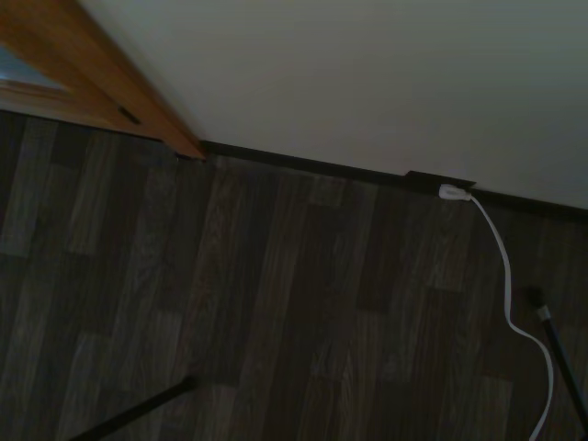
Check whether the camera can see a white plug. Write 1 for yes and 0 for no.
=> 1
Locate the floor and estimate the distance from the camera (m).
=> (277,312), 1.32 metres
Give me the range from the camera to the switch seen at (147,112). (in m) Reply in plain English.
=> I can't spot any switch.
